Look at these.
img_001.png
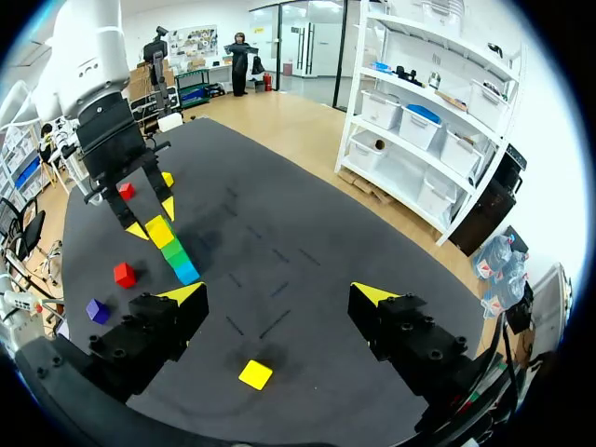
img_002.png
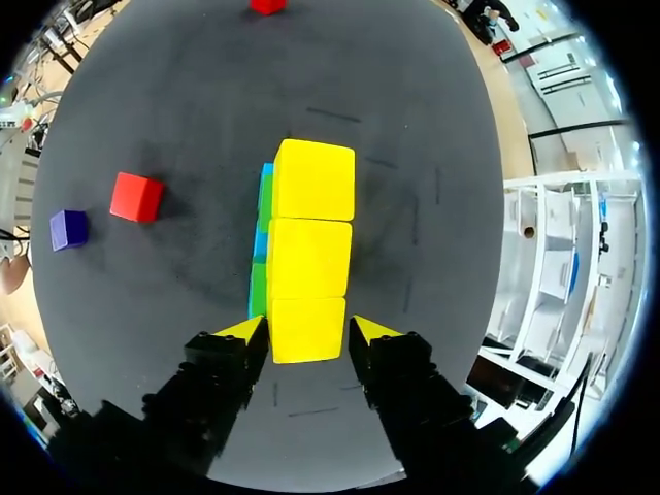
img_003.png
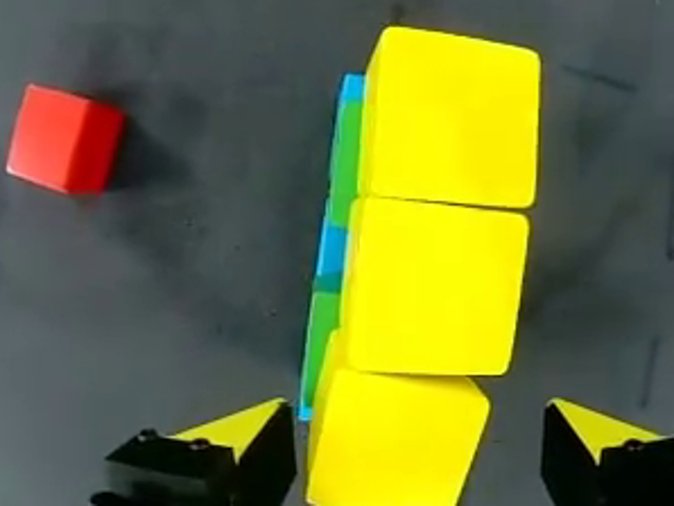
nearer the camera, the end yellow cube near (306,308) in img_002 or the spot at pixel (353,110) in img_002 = end yellow cube near (306,308) in img_002
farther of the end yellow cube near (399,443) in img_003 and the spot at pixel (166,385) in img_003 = spot at pixel (166,385) in img_003
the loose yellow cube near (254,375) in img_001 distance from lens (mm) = 182
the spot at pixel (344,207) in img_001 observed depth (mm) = 403
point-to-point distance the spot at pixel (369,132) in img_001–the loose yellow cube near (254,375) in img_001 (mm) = 1793
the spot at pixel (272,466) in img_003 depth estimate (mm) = 93
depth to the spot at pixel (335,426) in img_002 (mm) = 194
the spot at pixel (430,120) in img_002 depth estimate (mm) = 197
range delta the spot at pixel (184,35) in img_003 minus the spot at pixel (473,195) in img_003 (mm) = 80
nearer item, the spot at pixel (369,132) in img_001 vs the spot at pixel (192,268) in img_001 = spot at pixel (192,268) in img_001
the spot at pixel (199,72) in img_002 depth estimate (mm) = 132
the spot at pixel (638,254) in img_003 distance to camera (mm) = 169
